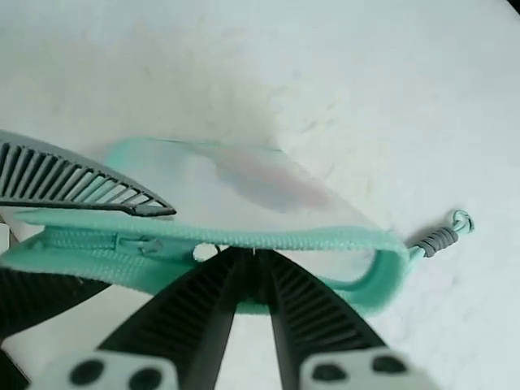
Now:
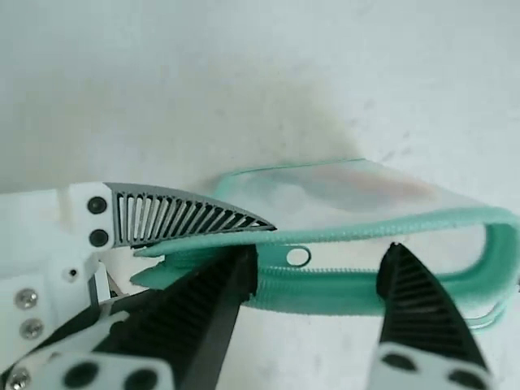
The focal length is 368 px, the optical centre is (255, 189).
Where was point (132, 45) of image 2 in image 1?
out of view
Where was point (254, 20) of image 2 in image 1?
out of view
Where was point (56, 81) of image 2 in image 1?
out of view
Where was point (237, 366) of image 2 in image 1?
hidden
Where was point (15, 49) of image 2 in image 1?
out of view
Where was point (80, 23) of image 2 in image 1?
out of view
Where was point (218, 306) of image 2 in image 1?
on the gripper
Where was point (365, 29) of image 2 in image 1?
out of view
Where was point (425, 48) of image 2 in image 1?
out of view
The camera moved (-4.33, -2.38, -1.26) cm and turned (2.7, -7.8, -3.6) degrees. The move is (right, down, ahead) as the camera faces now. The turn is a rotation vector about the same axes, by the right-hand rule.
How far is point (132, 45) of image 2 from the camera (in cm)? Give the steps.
In image 1: out of view, so can't triangulate
Estimated depth ≈ 29.6 cm
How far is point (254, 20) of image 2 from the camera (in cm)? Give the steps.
In image 1: out of view, so can't triangulate
Estimated depth ≈ 29.5 cm
